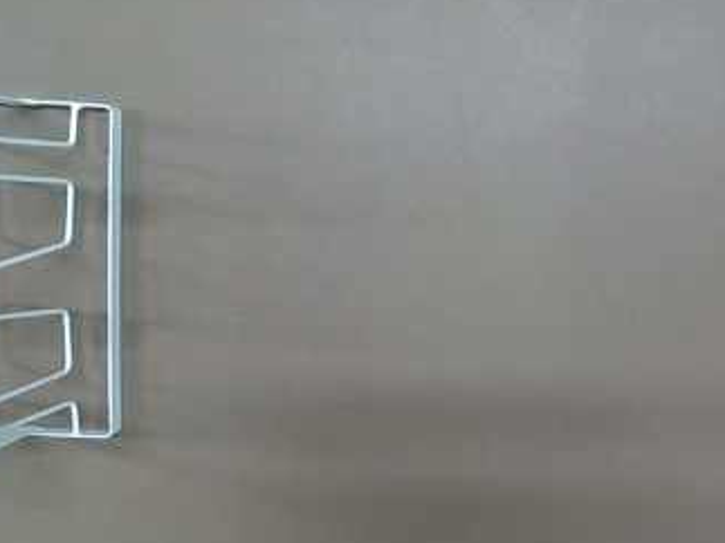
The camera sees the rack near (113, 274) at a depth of 62.5 cm.
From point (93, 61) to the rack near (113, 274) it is 14.4 cm.
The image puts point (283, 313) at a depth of 60.8 cm.
